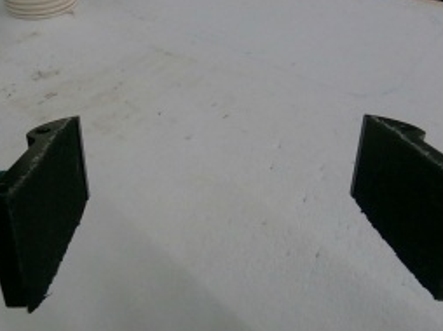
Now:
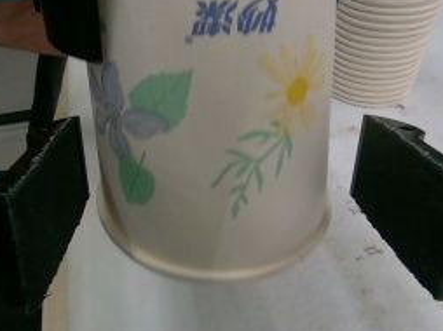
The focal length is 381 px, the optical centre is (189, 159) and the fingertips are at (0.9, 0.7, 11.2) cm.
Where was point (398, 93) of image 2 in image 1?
[67, 1]
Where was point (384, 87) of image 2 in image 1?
out of view
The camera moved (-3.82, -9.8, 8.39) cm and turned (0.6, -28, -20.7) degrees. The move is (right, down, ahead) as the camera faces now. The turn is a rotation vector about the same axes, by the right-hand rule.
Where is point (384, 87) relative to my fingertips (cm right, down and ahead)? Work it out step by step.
Match in image 1: out of view, so can't triangulate
Depth by eye ~ 28.9 cm
Right of the camera = (x - centre x) * depth / focal length = (384 - 189) * 28.9 / 381 = 14.8 cm
Down from the camera = (y - centre y) * depth / focal length = (87 - 159) * 28.9 / 381 = -5.5 cm
From the fingertips = (right, down, depth) - fingertips = (14.8, -5.5, 28.9) - (0.9, 0.7, 11.2) = (13.9, -6.2, 17.7) cm
Between the fingers? no
